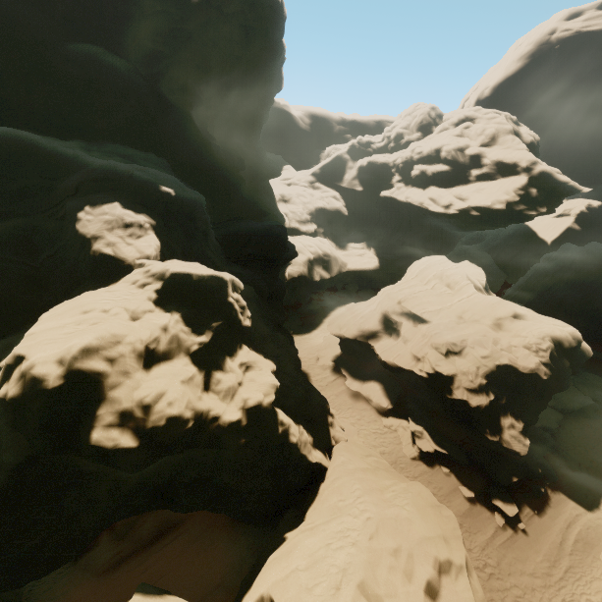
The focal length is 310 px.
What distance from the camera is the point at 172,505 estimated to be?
41.8 ft

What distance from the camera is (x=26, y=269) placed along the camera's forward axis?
14245 millimetres

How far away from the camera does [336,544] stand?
29.5 ft

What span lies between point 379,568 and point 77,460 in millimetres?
9219

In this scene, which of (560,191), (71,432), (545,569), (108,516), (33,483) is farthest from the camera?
(560,191)

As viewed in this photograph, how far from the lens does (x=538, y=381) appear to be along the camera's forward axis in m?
19.1

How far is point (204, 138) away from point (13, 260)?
1858 centimetres

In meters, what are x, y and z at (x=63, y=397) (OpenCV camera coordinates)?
(-5.76, 2.33, 7.59)

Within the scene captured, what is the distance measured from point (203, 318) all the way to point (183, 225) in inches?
309

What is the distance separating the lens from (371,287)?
44479 mm

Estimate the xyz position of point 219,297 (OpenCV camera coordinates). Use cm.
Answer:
(-332, -16, 1278)

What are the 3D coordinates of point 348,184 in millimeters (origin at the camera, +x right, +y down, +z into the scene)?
(7827, -19421, 52483)

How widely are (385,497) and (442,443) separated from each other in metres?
8.37

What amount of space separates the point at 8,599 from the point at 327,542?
13426mm

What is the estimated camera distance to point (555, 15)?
71948 millimetres

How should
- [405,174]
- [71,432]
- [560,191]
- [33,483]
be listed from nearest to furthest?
[71,432] < [33,483] < [560,191] < [405,174]

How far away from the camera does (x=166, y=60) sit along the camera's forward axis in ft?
84.0

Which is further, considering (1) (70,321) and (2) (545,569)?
(2) (545,569)

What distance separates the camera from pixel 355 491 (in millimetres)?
10992

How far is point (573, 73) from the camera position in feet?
219

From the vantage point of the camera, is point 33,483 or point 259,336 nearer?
point 33,483

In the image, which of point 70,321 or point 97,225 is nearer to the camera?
point 70,321

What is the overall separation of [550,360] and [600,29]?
8365 centimetres
